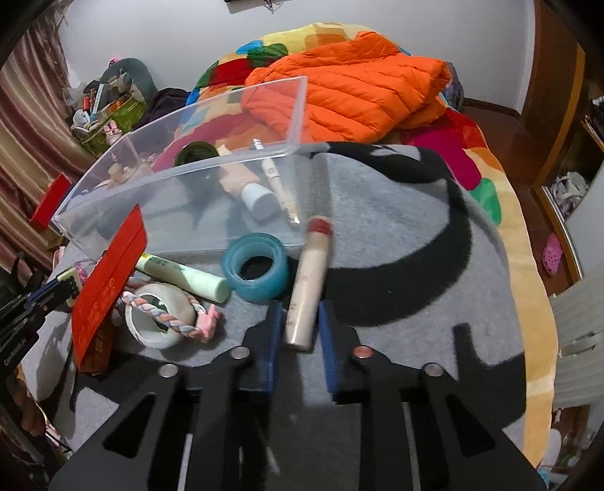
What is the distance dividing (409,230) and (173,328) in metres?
0.153

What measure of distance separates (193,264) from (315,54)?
51.8 centimetres

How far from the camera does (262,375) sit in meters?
0.070

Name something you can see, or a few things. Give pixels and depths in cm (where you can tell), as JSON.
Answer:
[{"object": "clear plastic bin", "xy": [181, 212]}, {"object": "orange jacket", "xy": [347, 83], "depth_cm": 33.5}, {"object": "pale green tube", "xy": [185, 278], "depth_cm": 13.7}, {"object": "blue tape roll", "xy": [257, 270]}, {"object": "thin pen-like stick", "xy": [279, 185], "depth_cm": 11.2}, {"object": "peach tube", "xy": [242, 181], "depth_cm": 11.0}]

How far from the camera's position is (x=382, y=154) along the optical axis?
17.4 centimetres

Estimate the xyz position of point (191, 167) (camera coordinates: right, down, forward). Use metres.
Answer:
(-0.052, -0.041, 0.102)

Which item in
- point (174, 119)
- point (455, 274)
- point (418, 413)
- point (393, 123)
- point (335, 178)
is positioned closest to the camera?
point (418, 413)

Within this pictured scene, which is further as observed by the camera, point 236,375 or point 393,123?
point 393,123

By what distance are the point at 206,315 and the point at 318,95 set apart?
415mm

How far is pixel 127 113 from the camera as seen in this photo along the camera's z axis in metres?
1.096

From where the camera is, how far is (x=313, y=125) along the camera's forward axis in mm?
352

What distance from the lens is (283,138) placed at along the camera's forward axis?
239 mm

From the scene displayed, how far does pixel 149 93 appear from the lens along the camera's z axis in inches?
45.84

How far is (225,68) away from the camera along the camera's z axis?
57.2 cm

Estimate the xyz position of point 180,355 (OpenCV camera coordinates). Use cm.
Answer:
(-7.1, 6.4, 12.0)

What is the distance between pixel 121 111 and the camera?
1.047 metres

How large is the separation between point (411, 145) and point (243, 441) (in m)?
0.474

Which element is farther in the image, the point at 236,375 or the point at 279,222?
the point at 279,222
